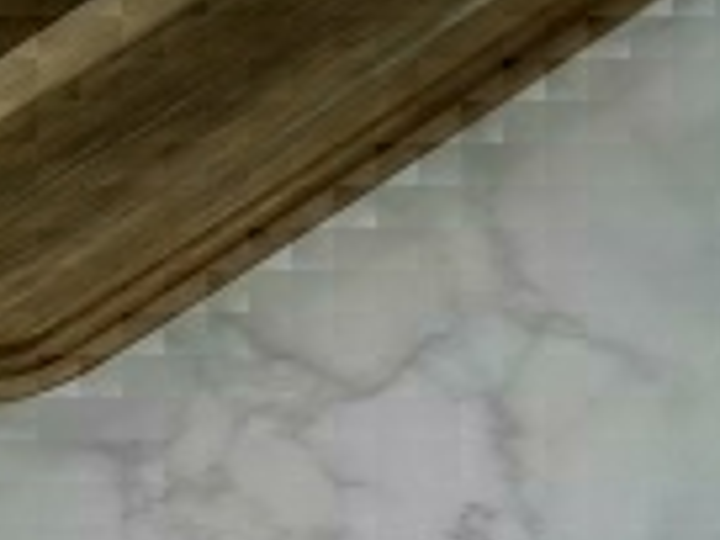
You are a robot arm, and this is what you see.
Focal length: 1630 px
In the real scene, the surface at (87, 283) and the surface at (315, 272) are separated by 2.6 in, point to point.
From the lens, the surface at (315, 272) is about 19.0 in away.
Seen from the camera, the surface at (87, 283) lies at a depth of 18.4 in.
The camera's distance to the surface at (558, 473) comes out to 19.1 in.
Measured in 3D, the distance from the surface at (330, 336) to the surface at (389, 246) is 1.2 in.
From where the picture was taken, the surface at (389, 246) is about 19.0 in away.
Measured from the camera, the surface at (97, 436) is 18.9 in away.
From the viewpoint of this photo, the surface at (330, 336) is 19.0 in away.
